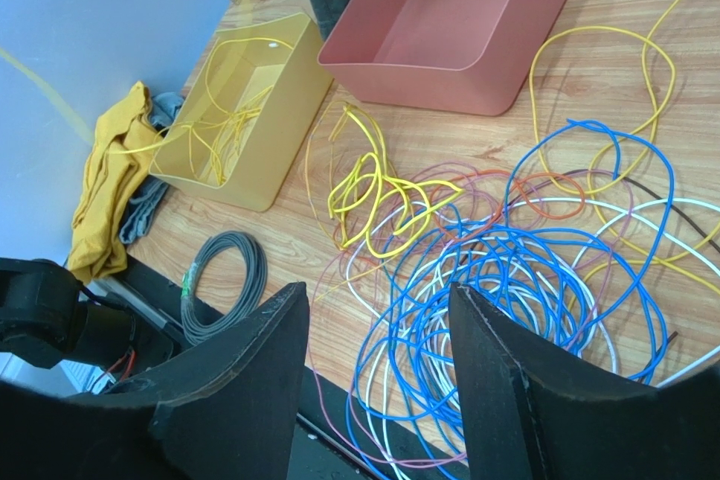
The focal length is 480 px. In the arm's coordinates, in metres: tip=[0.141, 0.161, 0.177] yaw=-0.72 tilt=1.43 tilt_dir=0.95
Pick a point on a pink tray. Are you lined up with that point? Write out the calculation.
Pink tray: pixel (438, 36)
Where the gripper would land, going straight down: (544, 393)
Error right in the image ≈ -0.041 m
Error up in the image ≈ 0.329 m
Image right, in the arm's axes = (cos(yaw), sin(yaw)) = (cos(-0.72), sin(-0.72)) = (0.752, -0.659)
Image up, in the arm's axes = (-sin(yaw), cos(yaw)) = (0.659, 0.752)
Move = error right * image right + error up * image up = -0.041 * (0.752, -0.659) + 0.329 * (0.659, 0.752) = (0.186, 0.274) m
Goal = tip + move = (0.141, 0.161) + (0.186, 0.274) = (0.327, 0.435) m
Distance to move = sqrt(0.186^2 + 0.274^2) = 0.331 m
Lined up (within 0.02 m)? 0.331 >= 0.02, so no
